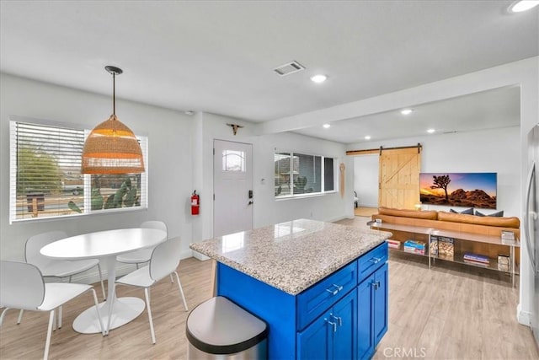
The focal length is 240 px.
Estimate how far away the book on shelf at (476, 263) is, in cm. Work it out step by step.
Endpoints: (463, 262), (489, 265)
Actual size ~ 35.0 cm
Size in pixels = sqrt((489 - 463)**2 + (265 - 262)**2) = 26 px
Distance = focal length * actual size / size in pixels = 240 * 35.0 / 26 = 323.1 cm
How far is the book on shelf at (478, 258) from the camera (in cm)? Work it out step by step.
Endpoints: (463, 256), (489, 260)
Actual size ~ 36.2 cm
Size in pixels = sqrt((489 - 463)**2 + (260 - 256)**2) = 26 px
Distance = focal length * actual size / size in pixels = 240 * 36.2 / 26 = 334.2 cm
